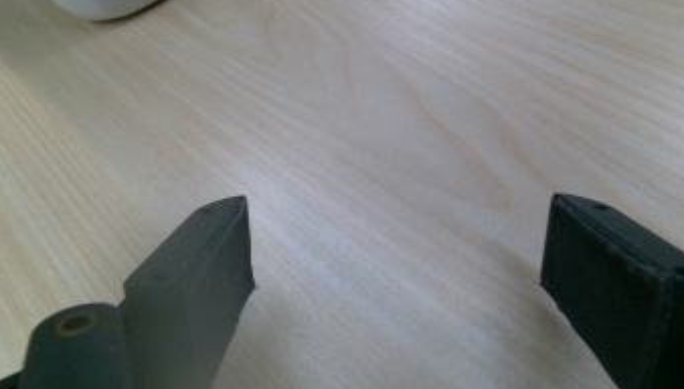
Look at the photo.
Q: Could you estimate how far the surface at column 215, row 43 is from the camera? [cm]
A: The surface at column 215, row 43 sits about 17.2 cm away.
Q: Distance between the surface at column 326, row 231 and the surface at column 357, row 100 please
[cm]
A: Straight line: 5.0 cm.
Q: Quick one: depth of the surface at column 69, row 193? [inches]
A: I'd estimate 5.5 in.
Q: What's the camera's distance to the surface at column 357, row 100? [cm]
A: 15.0 cm.
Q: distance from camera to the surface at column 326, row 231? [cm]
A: The depth is 12.6 cm.
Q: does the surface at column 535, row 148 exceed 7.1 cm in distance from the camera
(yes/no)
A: Yes
